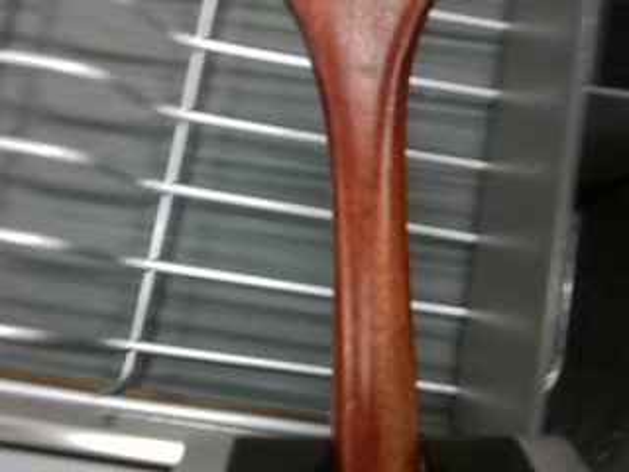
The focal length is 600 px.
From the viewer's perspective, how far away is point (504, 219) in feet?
0.659

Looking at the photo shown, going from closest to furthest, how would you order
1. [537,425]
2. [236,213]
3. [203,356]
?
[537,425] < [203,356] < [236,213]

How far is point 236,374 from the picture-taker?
0.244 m

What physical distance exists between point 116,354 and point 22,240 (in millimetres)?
65

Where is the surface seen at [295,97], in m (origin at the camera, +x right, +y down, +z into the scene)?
(-0.013, -0.061, 0.266)

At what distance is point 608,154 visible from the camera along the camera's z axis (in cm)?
19.9

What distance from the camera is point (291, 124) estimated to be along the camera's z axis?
264 mm

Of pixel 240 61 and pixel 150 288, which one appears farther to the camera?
pixel 240 61

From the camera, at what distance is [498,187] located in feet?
0.723

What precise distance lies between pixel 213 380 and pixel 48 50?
16.1cm

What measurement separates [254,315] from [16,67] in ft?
0.492

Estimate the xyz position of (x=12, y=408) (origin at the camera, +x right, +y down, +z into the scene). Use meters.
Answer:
(-0.088, 0.049, 0.170)

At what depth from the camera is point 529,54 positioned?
207mm

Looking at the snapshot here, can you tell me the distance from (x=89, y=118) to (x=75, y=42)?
1.42 inches

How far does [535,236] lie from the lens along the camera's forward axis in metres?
0.158

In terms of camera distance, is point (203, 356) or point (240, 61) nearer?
point (203, 356)

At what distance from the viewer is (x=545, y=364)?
13.6 cm

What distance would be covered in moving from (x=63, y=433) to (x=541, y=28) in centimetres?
18.6

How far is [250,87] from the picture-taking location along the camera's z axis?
266 millimetres

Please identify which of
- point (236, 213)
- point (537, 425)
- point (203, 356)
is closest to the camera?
point (537, 425)

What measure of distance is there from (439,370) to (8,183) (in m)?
0.197

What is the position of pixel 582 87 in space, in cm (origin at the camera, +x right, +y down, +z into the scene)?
(6.3, -3.6, 14.8)

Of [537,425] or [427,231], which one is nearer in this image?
[537,425]
